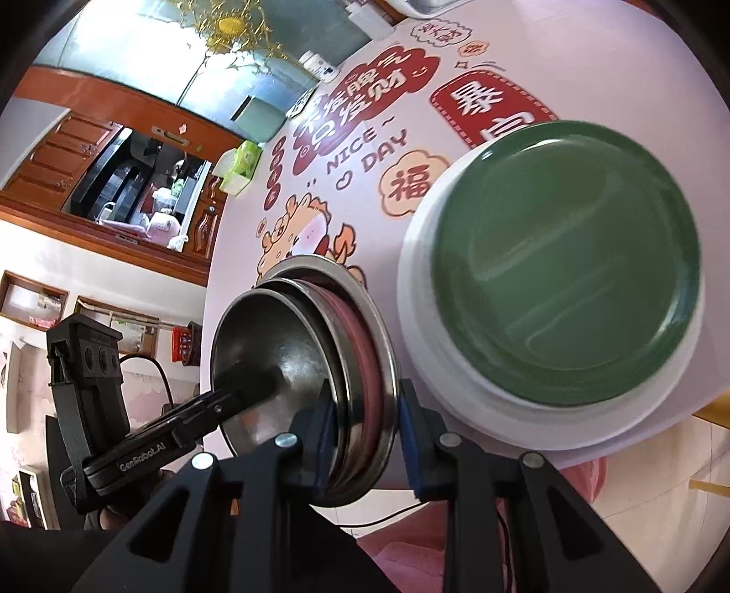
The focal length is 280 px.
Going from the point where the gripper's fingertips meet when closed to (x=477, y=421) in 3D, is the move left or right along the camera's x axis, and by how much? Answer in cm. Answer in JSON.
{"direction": "right", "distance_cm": 6.6}

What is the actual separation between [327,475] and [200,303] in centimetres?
173.1

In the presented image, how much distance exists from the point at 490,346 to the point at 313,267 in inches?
4.27

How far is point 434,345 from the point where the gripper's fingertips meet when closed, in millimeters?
70

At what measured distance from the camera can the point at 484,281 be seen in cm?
16.3

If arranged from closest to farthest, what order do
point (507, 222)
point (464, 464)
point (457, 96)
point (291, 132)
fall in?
1. point (464, 464)
2. point (507, 222)
3. point (457, 96)
4. point (291, 132)

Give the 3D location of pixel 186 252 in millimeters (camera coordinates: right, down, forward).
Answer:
(-1006, -346, 1300)

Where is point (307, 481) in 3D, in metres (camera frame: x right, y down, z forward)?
(-0.016, 0.046, 0.065)

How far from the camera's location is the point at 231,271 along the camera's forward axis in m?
0.53

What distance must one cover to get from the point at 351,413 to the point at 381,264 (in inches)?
6.91

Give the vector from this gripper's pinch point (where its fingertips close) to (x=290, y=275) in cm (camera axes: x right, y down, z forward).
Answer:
(-4.5, -5.9, 2.7)

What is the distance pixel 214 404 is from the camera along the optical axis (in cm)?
14.2

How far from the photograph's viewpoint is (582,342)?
0.12 m

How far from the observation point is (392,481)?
0.20m

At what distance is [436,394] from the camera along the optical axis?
172mm

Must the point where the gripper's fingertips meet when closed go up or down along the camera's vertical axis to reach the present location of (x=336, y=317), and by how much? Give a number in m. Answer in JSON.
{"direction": "up", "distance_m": 0.035}

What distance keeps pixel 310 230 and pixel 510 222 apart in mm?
261

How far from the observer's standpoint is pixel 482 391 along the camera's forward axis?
5.84 inches

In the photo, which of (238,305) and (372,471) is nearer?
(372,471)

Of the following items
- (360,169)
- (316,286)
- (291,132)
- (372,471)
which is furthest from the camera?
(291,132)

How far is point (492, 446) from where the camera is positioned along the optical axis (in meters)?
0.16

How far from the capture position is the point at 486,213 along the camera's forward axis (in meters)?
0.17

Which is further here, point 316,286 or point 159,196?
point 159,196

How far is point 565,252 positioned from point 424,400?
0.14 metres

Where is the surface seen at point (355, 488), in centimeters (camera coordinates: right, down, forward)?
(-0.5, 7.8, 10.7)

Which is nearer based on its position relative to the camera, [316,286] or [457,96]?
[316,286]
